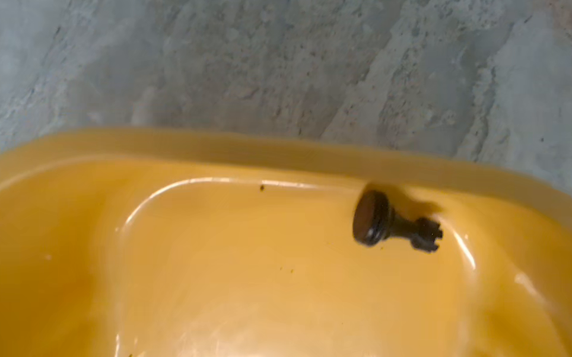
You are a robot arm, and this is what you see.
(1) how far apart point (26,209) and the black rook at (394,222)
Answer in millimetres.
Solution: roughly 101 millimeters
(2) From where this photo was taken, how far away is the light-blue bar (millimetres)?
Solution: I don't see a light-blue bar.
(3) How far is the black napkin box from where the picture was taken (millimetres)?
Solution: No black napkin box in view, so I can't say.
